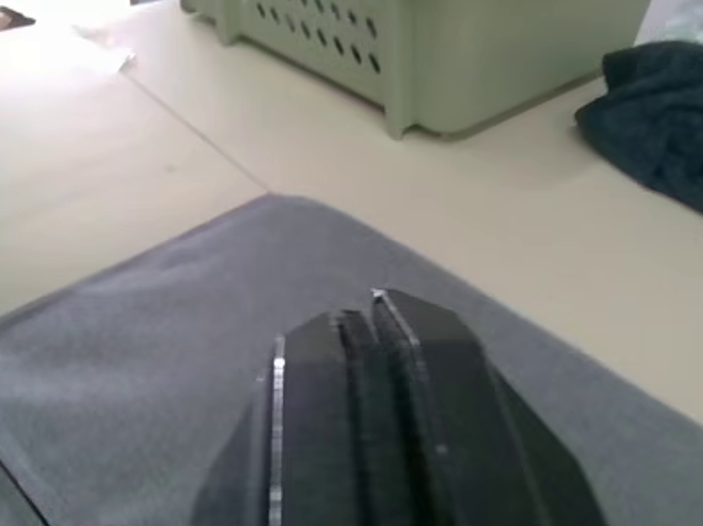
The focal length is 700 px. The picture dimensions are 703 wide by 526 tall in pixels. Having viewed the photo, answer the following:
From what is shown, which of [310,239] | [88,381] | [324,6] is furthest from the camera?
[324,6]

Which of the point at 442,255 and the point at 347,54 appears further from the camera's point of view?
the point at 347,54

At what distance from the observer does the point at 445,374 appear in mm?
70

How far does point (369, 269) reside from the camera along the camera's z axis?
33.4 centimetres

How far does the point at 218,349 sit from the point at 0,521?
10.2 cm

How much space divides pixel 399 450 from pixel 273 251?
0.282 m

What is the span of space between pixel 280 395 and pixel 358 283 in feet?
0.838

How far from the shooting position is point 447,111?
0.460 metres

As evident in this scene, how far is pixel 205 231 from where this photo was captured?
1.172 feet

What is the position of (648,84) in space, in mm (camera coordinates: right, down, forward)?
(199, -120, 482)

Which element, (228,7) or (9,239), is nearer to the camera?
(9,239)

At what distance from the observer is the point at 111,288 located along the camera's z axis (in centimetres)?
31.9

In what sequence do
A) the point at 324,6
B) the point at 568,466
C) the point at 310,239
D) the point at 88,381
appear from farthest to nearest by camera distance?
the point at 324,6 > the point at 310,239 > the point at 88,381 > the point at 568,466

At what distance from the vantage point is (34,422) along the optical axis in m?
0.245

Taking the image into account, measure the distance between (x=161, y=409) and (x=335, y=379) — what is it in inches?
7.69

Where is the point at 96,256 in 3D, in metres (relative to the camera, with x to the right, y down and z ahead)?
(-0.132, -0.003, 0.350)

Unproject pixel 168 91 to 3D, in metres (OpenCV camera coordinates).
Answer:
(-0.140, -0.131, 0.519)

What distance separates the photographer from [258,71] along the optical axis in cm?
54.7

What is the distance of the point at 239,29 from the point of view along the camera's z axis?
599 millimetres

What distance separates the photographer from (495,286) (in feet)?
1.180

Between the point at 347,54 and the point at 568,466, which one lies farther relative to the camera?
the point at 347,54

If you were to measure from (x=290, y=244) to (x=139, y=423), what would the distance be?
131 millimetres
